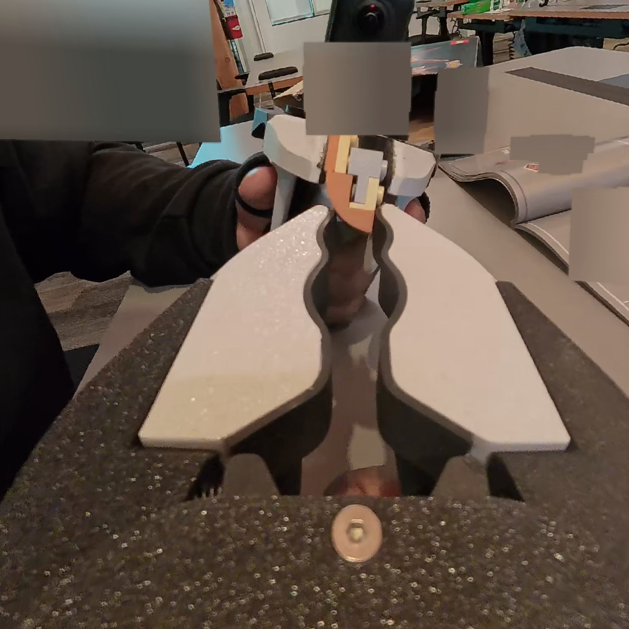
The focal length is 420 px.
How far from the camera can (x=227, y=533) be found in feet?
0.183

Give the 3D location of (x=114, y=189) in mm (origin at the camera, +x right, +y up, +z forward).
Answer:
(-160, 106, 348)

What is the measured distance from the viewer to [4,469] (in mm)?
251

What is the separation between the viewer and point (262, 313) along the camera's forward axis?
88mm

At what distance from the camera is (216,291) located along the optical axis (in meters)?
0.094

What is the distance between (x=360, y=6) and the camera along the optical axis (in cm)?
20.3

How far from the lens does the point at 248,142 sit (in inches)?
25.60

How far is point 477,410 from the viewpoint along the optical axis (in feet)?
0.228

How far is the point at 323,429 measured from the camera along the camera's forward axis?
83mm

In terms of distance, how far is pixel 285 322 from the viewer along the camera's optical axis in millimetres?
86

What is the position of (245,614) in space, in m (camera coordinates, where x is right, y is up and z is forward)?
(-0.006, -0.029, 0.050)

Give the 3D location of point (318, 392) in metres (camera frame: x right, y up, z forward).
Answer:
(0.001, -0.012, 0.074)

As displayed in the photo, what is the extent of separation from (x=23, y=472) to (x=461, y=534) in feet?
0.195
